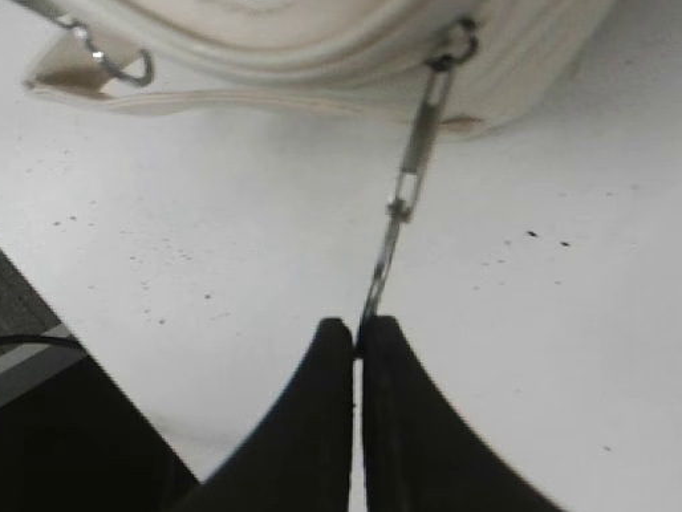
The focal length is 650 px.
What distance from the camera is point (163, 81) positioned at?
23.5 centimetres

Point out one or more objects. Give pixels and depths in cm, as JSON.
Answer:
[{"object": "bag", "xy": [524, 64], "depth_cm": 18.5}]

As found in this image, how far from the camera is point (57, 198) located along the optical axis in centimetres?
24.9

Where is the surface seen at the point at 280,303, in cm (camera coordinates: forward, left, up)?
(21.6, 2.0, -1.5)

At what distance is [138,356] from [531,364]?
135 mm

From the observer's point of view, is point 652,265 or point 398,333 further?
point 652,265

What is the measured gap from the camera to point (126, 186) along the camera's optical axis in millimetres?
238

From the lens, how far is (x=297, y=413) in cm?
8.8

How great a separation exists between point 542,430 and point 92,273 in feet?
0.539

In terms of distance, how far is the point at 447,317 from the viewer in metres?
0.197

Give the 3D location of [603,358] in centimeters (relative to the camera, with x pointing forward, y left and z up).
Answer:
(18.3, -7.4, -2.9)

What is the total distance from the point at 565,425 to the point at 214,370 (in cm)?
11.4

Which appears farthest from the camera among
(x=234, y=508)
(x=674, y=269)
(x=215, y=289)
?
(x=215, y=289)

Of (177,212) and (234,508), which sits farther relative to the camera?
(177,212)

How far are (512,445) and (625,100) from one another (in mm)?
104

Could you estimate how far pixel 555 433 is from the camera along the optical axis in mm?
187

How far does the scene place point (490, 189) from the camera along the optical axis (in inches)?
7.59

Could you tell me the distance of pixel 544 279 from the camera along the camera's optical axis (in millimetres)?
188
